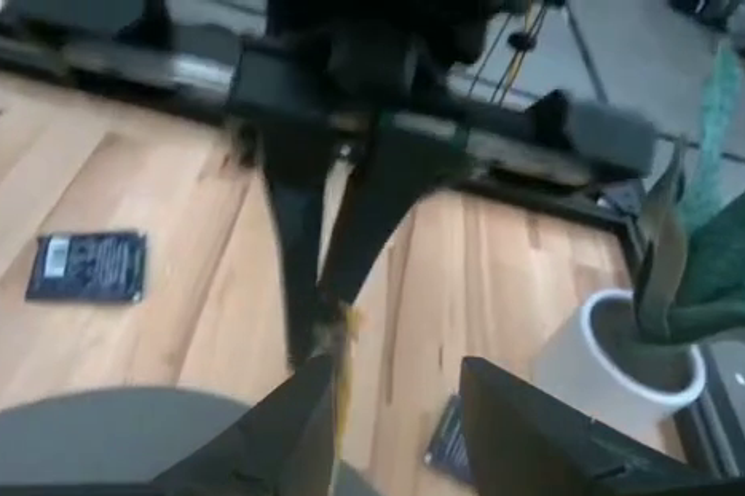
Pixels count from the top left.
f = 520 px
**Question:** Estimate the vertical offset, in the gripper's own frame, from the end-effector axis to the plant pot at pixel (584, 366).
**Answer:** Down by 0.117 m

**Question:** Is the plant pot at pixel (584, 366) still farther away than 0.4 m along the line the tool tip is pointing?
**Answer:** No

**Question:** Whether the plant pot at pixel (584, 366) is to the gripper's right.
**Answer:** Yes

